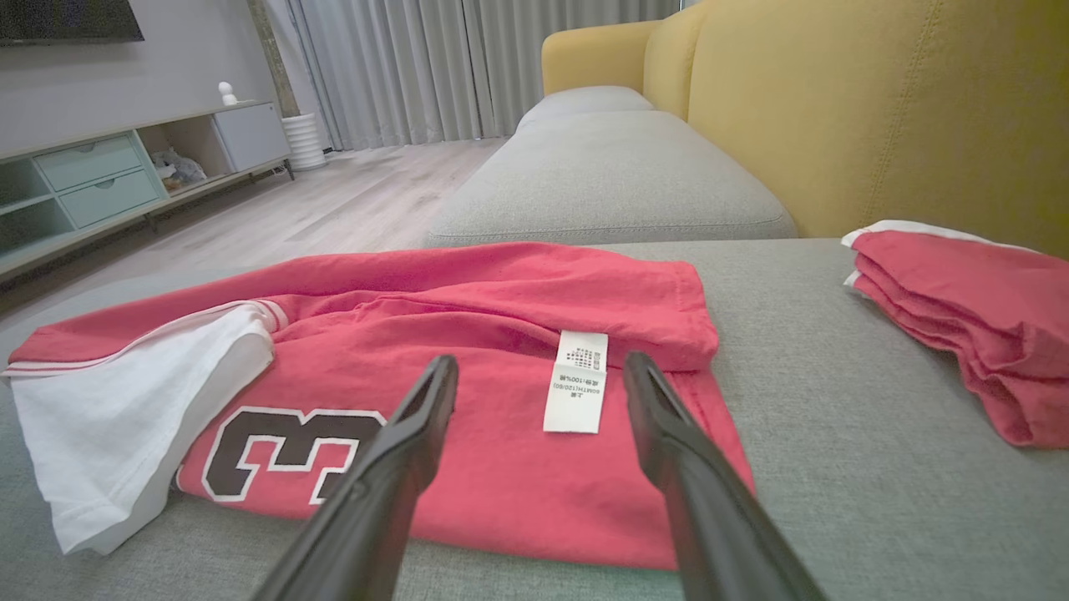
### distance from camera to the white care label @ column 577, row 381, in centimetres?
19.2

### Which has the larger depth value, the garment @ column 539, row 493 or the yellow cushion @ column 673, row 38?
yellow cushion

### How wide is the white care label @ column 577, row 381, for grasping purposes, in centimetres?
2.5

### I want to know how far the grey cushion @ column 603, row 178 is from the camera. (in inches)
25.3

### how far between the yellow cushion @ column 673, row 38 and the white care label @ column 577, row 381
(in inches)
71.2

